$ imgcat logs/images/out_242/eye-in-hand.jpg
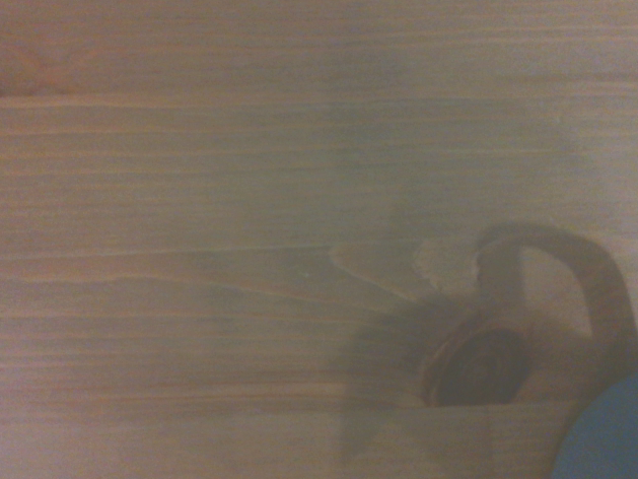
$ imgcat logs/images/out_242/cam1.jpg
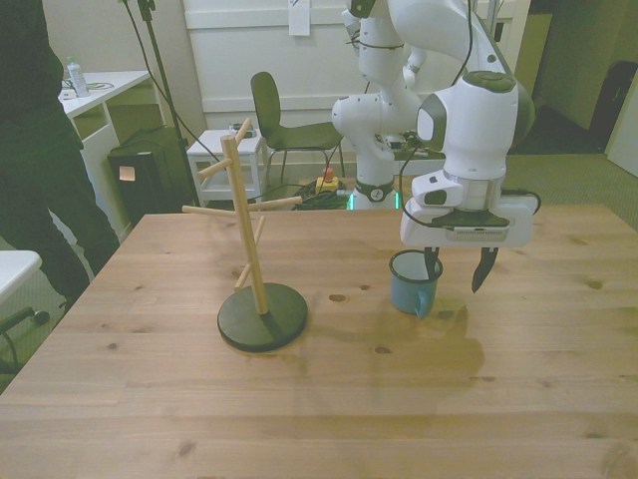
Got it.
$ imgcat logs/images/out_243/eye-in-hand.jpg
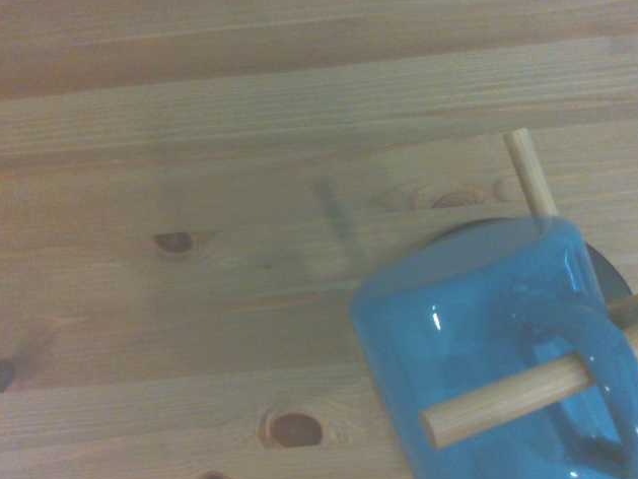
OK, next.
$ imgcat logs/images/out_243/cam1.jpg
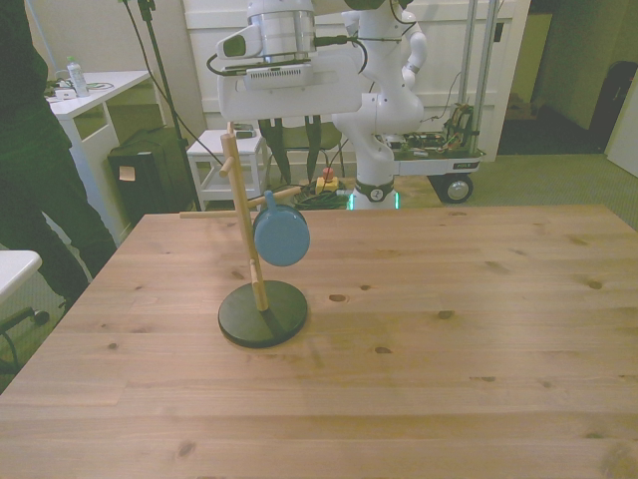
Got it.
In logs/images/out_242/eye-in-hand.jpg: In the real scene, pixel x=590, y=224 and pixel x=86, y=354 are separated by 6 inches, point to point.
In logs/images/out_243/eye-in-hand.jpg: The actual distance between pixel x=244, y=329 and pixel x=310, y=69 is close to 7 inches.
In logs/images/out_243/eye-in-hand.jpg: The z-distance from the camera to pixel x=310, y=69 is 17 inches.
